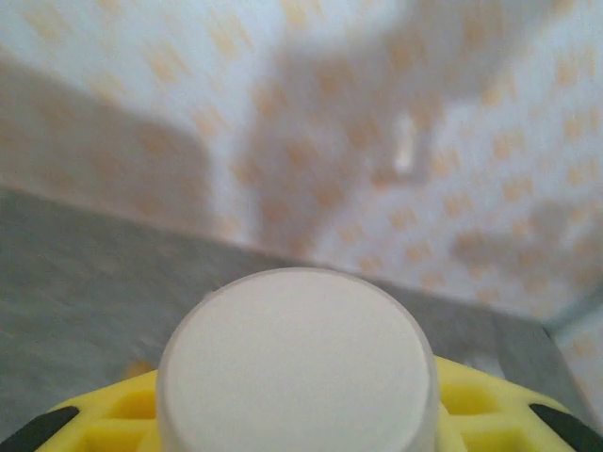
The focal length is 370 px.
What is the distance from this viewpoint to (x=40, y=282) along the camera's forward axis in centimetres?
51.0

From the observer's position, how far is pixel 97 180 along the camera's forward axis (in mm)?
606

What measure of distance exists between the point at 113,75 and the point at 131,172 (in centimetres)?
15.6

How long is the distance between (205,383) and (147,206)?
25.01 inches

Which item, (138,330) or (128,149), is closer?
(138,330)

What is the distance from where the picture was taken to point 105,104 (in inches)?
20.45

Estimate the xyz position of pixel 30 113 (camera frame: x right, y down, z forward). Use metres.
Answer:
(-0.386, -0.164, 0.531)

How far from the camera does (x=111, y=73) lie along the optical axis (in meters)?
0.491

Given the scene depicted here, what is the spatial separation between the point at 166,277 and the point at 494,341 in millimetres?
650

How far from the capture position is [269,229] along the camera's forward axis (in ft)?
2.207

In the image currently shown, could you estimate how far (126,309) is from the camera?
0.526 meters

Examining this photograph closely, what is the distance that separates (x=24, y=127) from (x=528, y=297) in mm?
983

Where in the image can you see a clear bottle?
[297,358]

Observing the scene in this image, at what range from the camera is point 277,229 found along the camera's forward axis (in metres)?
0.672

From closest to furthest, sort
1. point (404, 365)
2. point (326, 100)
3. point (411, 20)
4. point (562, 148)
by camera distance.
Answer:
point (404, 365) → point (411, 20) → point (326, 100) → point (562, 148)

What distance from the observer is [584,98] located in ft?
1.640

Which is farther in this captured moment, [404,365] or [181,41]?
[181,41]

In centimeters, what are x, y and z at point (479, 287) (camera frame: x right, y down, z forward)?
(38.2, 12.8, 77.4)
